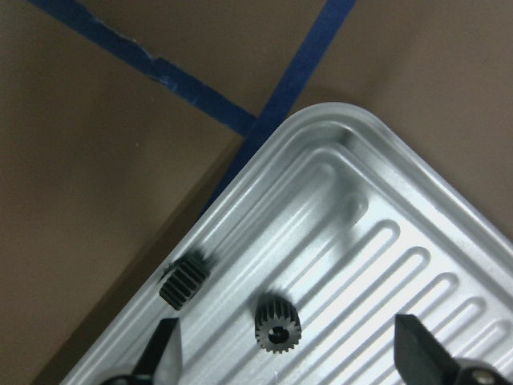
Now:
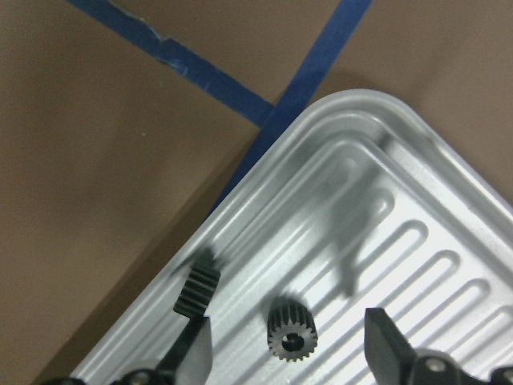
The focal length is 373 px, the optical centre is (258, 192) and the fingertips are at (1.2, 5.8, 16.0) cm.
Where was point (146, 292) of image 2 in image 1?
[141, 292]
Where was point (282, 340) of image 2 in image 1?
[269, 333]
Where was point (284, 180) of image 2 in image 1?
[268, 184]
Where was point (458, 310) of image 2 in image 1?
[430, 303]
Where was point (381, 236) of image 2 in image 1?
[357, 235]
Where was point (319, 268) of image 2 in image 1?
[302, 266]
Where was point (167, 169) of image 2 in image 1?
[159, 176]
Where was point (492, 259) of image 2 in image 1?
[460, 255]
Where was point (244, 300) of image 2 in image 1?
[233, 297]
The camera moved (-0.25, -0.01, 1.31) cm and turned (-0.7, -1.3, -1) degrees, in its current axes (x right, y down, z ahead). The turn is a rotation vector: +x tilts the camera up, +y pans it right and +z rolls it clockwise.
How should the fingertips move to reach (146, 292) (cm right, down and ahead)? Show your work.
Same point in image 1: (141, 292)
Lens distortion: small
Corrected for the turn = (141, 292) rotated by (0.7, 1.3, 1) degrees = (149, 285)
Disparity in y = 285 - 292 = -7 px, too small to triangulate
Depth by eye: about 15.6 cm
Right of the camera = (x - centre x) * depth / focal length = (146 - 258) * 15.6 / 373 = -4.7 cm
Down from the camera = (y - centre y) * depth / focal length = (292 - 192) * 15.6 / 373 = 4.2 cm
From the fingertips = (right, down, depth) - fingertips = (-4.7, 4.2, 15.6) - (1.2, 5.8, 16.0) = (-5.9, -1.6, -0.4) cm
Would the fingertips close on that exact spot? no
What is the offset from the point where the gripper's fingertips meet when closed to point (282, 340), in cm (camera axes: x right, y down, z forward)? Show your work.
Same point in image 1: (269, 333)
Lens distortion: small
Corrected for the turn = (269, 333) rotated by (0.7, 1.3, 1) degrees = (275, 328)
Disparity in y = 328 - 340 = -12 px
Pixels from centre = 328 - 192 = 136 px
Depth = (focal length * move down - pixels from centre * move ahead) / disparity = (373 * (-0.01) - 136 * 1.31) / (-12) = (-3.73 - 178.16) / (-12) = -181.89 / (-12) = 15.2 cm
Right of the camera = (x - centre x) * depth / focal length = (282 - 258) * 15.2 / 373 = 1.0 cm
Down from the camera = (y - centre y) * depth / focal length = (340 - 192) * 15.2 / 373 = 6.0 cm
From the fingertips = (right, down, depth) - fingertips = (1.0, 6.0, 15.2) - (1.2, 5.8, 16.0) = (-0.2, 0.2, -0.8) cm
Would the fingertips close on that exact spot? yes
